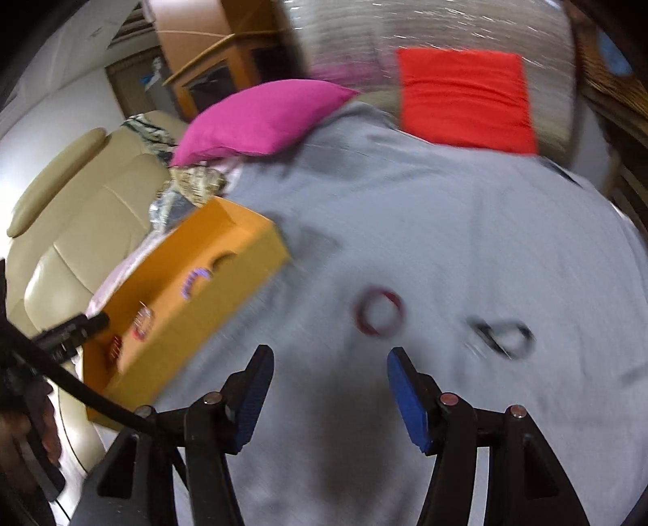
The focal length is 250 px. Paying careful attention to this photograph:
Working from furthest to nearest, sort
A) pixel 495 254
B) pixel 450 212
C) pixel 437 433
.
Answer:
pixel 450 212, pixel 495 254, pixel 437 433

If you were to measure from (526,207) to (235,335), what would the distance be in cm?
44.5

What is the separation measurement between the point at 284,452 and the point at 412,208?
33.6cm

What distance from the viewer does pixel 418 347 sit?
0.672 ft

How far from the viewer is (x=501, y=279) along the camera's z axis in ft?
0.731

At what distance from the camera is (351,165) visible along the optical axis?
0.445m

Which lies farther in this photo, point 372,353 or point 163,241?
point 163,241

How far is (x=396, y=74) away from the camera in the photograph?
23.61 inches

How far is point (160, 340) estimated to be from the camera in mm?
221

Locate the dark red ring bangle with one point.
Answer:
(378, 311)

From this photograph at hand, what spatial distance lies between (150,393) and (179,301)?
14.7cm

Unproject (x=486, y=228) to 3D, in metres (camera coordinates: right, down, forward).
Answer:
(0.207, -0.074, 0.274)

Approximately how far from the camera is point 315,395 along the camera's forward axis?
0.673 ft

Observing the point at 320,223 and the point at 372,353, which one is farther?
the point at 320,223

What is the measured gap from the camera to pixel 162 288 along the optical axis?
1.188ft

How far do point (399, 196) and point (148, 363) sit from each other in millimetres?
410

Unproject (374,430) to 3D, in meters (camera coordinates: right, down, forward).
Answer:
(0.037, 0.115, 0.171)

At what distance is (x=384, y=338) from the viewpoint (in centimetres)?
22.1
